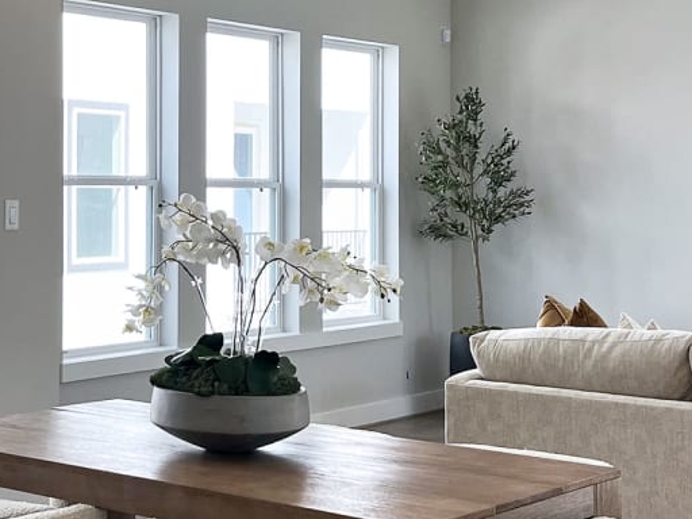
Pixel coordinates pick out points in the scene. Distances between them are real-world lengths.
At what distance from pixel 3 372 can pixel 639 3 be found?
4.57m

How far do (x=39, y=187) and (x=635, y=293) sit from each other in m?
4.12

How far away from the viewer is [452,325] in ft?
27.8

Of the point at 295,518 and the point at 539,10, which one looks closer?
the point at 295,518

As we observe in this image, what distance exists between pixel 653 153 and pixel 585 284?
0.82 m

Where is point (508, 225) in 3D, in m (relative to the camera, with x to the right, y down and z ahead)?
(0.95, -0.20, 8.24)

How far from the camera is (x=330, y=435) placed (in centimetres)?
324

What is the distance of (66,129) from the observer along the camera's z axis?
19.8ft

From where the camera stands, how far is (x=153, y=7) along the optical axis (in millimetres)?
6350

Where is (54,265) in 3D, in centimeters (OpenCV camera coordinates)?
(-102, 2, 478)

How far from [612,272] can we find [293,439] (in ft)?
16.3

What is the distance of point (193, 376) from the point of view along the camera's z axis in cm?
290

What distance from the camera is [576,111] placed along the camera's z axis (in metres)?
7.97

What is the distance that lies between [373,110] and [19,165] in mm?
3601

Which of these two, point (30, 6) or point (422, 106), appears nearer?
point (30, 6)

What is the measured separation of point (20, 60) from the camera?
4605 millimetres

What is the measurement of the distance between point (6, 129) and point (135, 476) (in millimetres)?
2173

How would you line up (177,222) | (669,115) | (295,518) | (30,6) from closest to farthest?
1. (295,518)
2. (177,222)
3. (30,6)
4. (669,115)

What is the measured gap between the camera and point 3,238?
4555mm

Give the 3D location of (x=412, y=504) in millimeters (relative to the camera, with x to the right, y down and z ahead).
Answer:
(120, 444, 2478)

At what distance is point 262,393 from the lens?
2884mm

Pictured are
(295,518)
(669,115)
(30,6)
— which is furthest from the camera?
(669,115)
